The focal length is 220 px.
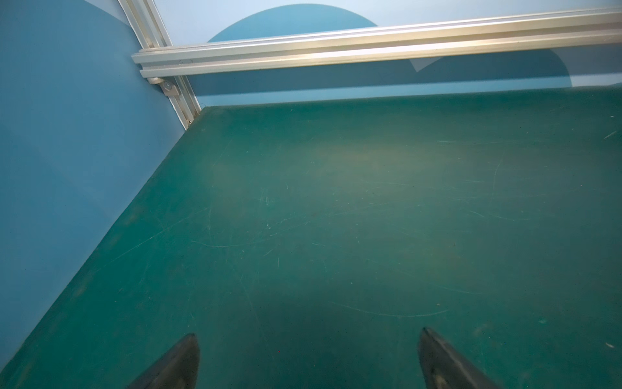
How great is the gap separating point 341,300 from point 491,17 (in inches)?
15.36

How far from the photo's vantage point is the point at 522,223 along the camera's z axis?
196mm

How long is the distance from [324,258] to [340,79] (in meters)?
0.293

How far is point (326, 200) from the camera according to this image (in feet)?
0.765

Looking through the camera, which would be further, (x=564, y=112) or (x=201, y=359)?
(x=564, y=112)

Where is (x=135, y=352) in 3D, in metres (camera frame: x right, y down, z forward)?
(-0.126, 0.094, 0.161)

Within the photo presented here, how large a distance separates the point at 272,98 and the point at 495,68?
0.343 metres

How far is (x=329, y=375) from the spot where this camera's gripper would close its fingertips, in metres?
0.067

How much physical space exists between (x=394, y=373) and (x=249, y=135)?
0.311 meters

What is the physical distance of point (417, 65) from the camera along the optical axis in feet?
1.078

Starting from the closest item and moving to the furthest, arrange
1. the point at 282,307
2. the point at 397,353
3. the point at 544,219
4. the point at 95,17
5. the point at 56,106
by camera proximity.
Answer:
1. the point at 397,353
2. the point at 282,307
3. the point at 544,219
4. the point at 56,106
5. the point at 95,17

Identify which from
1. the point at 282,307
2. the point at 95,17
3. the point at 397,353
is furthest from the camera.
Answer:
the point at 95,17

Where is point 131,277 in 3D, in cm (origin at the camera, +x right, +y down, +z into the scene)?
(-16.0, 5.2, 20.0)

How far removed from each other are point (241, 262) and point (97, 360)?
0.390ft

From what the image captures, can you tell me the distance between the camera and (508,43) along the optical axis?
0.888 ft

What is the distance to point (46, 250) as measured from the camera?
0.743ft

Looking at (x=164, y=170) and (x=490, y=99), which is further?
(x=490, y=99)

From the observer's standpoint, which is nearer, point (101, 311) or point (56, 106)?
point (101, 311)

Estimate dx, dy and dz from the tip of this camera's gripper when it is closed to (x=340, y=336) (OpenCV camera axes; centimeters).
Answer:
(2.5, 2.8, 6.0)

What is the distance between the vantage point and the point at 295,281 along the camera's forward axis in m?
0.182

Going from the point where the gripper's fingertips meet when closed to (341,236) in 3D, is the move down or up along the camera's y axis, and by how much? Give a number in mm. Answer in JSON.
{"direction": "up", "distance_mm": 33}

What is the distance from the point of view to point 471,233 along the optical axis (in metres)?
0.194

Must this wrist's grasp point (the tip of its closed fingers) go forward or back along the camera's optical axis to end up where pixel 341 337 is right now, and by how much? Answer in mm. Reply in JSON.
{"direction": "forward", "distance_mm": 60}

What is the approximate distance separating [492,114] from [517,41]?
0.254 ft

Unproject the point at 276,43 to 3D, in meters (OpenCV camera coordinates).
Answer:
(-0.041, -0.222, 0.300)

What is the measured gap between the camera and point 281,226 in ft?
0.715

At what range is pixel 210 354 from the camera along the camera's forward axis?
15.6 centimetres
